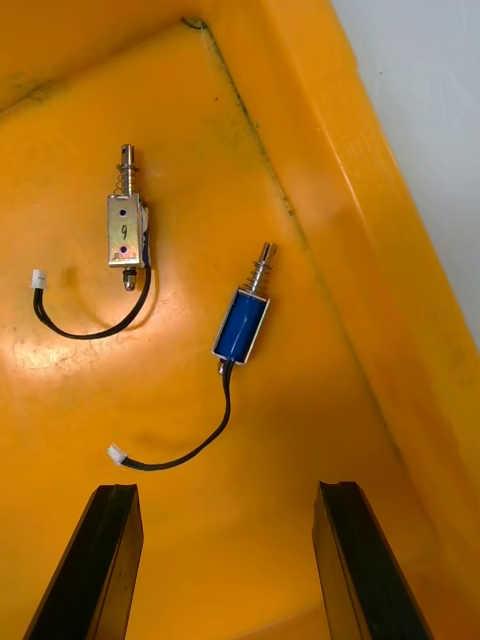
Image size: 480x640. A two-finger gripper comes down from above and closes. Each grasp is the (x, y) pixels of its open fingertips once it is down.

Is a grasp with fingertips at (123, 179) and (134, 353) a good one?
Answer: Yes

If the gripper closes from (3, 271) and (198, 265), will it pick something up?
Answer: Yes

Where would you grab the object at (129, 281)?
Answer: [[39, 324], [172, 203]]

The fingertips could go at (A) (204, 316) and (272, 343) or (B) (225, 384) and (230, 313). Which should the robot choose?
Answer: A

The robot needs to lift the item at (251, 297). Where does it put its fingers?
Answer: [[220, 267], [266, 371]]

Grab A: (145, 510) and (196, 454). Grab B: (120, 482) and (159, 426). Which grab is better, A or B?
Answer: B

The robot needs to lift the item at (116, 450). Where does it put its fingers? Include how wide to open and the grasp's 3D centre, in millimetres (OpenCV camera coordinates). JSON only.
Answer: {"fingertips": [[122, 479], [158, 431]], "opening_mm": 28, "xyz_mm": [-41, 66, 177]}

